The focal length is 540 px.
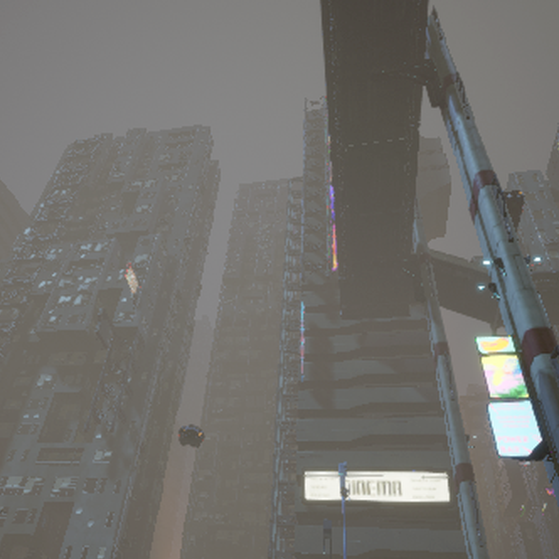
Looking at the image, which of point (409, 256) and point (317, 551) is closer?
point (317, 551)

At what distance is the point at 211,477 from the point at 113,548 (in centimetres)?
3009

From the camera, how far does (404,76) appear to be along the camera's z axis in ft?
114

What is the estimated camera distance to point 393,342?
4976 cm

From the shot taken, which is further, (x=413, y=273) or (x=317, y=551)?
(x=413, y=273)

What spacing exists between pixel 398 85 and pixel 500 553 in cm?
6339

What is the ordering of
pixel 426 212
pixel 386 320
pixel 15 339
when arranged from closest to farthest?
pixel 386 320, pixel 15 339, pixel 426 212

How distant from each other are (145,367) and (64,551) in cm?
1933

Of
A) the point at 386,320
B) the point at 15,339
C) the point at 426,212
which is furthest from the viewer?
the point at 426,212

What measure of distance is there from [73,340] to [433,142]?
2139 inches

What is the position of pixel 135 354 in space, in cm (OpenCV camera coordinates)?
(-1572, 821, 5619)

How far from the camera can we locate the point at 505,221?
2234cm

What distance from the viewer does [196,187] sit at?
7761 centimetres

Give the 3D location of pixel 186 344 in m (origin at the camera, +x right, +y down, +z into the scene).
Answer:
(-12.03, 8.35, 66.50)

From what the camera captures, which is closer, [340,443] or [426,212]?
[340,443]

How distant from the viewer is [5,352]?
5579 centimetres

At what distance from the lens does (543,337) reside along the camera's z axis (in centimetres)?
1853

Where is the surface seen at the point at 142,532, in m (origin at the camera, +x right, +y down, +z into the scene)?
(-13.08, 24.11, 47.67)

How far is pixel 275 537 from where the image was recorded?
41.9m

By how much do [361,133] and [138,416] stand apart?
3205 cm

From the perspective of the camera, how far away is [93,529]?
42.4 meters

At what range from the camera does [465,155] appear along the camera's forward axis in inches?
1077

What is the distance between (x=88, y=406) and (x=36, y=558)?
1614 centimetres
